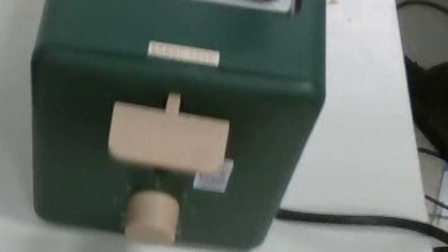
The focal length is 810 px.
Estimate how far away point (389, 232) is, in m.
0.48
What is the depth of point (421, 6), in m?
1.35
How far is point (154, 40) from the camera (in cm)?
34.3
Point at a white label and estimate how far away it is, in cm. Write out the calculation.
Location: (162, 51)
Opposite edges: (148, 48), (219, 59)
Size in pixels = √((219 − 148)² + (59 − 48)²) = 72 px
Physical size ≈ 3.0 cm
Distance = focal length × physical size / size in pixels = 810 × 3.0 / 72 = 33.8 cm
